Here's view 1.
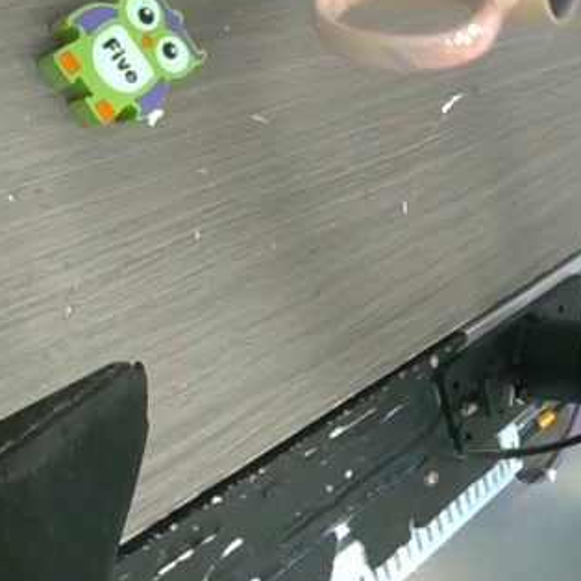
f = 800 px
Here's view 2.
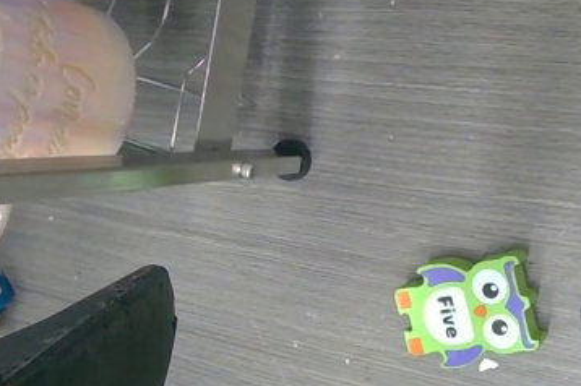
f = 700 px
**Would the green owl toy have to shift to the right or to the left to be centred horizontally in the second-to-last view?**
right

